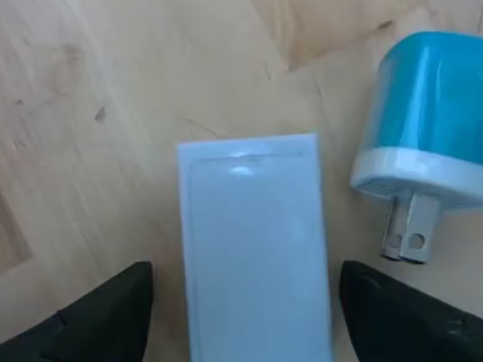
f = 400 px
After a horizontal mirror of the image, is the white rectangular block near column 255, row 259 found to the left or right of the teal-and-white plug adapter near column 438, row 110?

right

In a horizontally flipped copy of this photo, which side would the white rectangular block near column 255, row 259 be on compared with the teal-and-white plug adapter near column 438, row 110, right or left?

right

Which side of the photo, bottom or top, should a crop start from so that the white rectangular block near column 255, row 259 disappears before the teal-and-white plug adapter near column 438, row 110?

bottom

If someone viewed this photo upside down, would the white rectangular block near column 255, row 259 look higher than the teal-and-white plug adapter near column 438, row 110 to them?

yes

